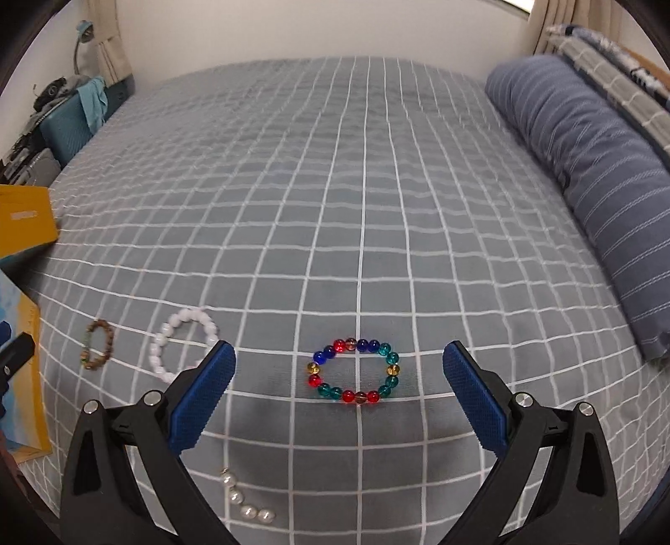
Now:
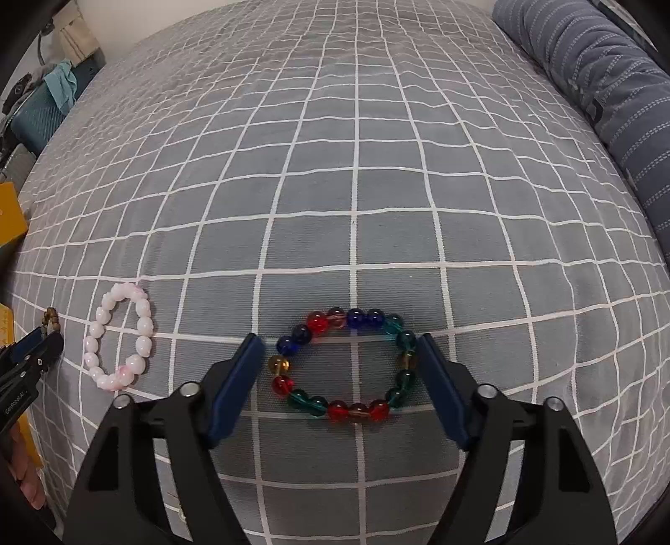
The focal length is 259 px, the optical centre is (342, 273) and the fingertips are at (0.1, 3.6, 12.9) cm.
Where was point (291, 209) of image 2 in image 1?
[319, 274]
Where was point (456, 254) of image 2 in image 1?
[423, 308]
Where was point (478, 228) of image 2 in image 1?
[440, 291]
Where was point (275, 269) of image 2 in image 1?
[310, 311]
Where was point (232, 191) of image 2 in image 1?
[276, 256]
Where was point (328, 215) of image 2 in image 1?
[343, 280]
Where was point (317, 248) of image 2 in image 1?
[336, 300]
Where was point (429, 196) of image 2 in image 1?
[408, 270]
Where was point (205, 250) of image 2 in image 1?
[259, 295]
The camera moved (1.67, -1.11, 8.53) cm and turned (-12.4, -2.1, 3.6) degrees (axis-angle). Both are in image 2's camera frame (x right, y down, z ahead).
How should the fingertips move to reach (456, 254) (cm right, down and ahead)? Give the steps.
In image 1: (423, 308)
Lens distortion: too large to triangulate
Depth ~ 13.6 cm
Right of the camera ~ 6.5 cm
Down from the camera ~ -1.1 cm
From the fingertips = (right, down, depth) - fingertips = (6.5, -1.1, 13.6) - (0.1, 3.6, 12.9) = (6.4, -4.7, 0.7) cm
Is that point where the fingertips would close? no
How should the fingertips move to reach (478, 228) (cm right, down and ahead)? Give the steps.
In image 1: (440, 291)
Lens distortion: too large to triangulate
Depth ~ 14.3 cm
Right of the camera ~ 8.5 cm
Down from the camera ~ -2.8 cm
From the fingertips = (right, down, depth) - fingertips = (8.5, -2.8, 14.3) - (0.1, 3.6, 12.9) = (8.4, -6.4, 1.4) cm
Is that point where the fingertips would close? no
